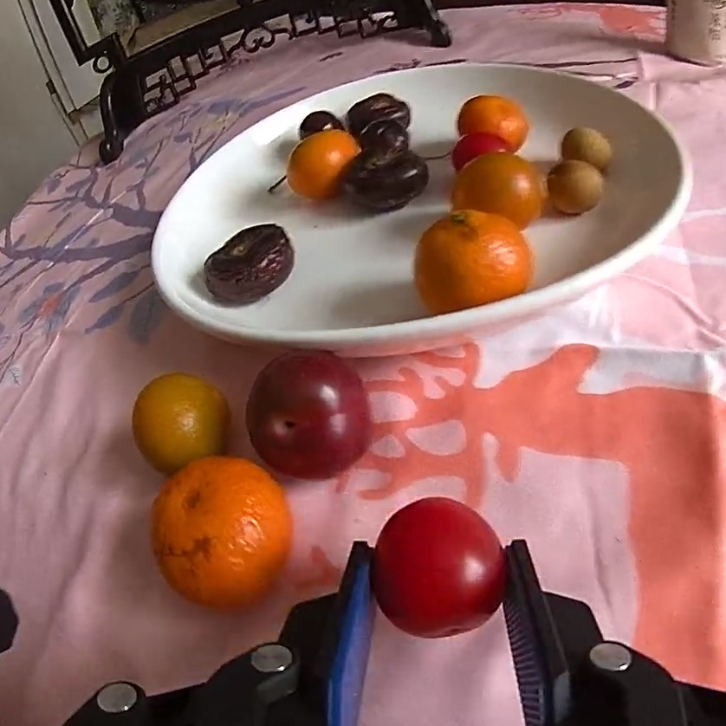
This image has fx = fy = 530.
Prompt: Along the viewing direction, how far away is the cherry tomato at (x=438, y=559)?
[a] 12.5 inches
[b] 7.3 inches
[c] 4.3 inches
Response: c

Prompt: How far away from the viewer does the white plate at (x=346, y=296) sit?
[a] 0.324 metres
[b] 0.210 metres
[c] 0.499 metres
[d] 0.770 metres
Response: b

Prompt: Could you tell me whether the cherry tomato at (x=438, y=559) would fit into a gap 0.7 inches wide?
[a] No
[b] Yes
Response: a

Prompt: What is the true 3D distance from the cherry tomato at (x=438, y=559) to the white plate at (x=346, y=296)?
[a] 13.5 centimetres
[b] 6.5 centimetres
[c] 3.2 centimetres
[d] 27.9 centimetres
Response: a

